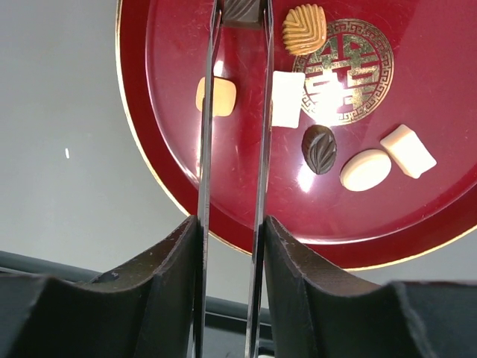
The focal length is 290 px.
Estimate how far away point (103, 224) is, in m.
0.269
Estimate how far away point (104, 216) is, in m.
0.266
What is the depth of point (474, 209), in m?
0.222
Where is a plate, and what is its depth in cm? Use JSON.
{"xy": [393, 66], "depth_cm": 20.2}
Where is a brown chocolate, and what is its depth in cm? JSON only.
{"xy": [318, 143], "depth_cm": 21.0}
